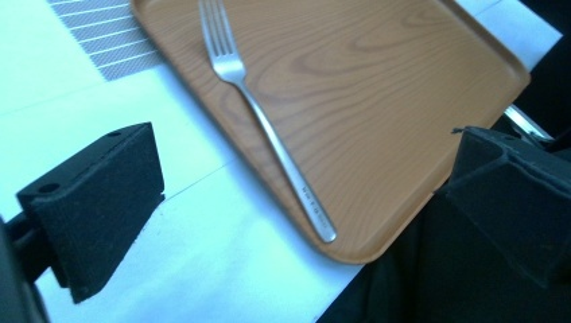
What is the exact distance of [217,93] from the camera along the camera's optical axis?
21.0cm

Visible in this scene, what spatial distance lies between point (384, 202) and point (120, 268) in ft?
0.562

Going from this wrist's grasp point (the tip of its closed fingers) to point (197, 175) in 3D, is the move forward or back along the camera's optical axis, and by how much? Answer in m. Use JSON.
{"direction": "forward", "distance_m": 0.075}

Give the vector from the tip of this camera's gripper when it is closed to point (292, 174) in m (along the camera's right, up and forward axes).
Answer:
(0.000, -0.013, 0.091)

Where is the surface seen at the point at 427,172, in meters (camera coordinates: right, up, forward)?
(0.117, -0.009, 0.241)

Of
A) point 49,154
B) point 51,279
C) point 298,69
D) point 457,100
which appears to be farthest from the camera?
point 457,100

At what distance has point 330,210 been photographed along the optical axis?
19.7cm

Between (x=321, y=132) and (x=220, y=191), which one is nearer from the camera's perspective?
(x=220, y=191)

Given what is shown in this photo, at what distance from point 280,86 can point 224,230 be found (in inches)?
4.76

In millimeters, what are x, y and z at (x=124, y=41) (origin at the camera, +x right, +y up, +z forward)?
(-117, 88, 210)

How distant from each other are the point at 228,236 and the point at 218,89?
0.345ft

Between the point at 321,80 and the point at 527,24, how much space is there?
17.03 inches

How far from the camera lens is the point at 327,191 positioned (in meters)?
0.203

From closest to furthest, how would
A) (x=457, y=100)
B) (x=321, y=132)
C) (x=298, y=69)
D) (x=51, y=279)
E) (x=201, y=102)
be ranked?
(x=51, y=279) → (x=201, y=102) → (x=321, y=132) → (x=298, y=69) → (x=457, y=100)

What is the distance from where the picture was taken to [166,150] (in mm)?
183

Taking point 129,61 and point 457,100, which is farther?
point 457,100

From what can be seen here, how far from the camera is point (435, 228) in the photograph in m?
0.255

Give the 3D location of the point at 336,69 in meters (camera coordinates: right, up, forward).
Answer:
(0.045, 0.083, 0.261)

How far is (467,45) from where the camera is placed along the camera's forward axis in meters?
0.359

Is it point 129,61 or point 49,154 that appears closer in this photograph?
point 49,154

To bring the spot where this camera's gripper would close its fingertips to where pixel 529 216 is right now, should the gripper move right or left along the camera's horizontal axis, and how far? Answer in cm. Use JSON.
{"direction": "right", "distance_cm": 4.7}

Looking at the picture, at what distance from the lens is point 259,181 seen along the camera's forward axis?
7.69 inches

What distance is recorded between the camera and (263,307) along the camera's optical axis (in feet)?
0.524

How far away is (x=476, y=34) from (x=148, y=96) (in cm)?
40.2

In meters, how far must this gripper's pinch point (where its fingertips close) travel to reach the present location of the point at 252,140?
0.099

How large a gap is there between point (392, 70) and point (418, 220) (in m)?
0.145

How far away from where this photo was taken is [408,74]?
0.292 metres
